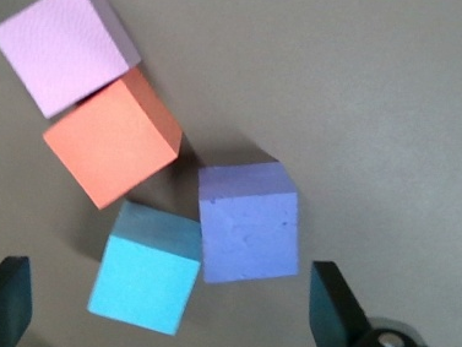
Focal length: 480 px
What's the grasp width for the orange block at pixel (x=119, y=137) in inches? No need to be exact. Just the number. 3
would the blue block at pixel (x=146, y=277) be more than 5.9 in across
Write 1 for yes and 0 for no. 0
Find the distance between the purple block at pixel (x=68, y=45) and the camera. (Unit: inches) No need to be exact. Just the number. 11
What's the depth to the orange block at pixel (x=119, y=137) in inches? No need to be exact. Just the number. 11
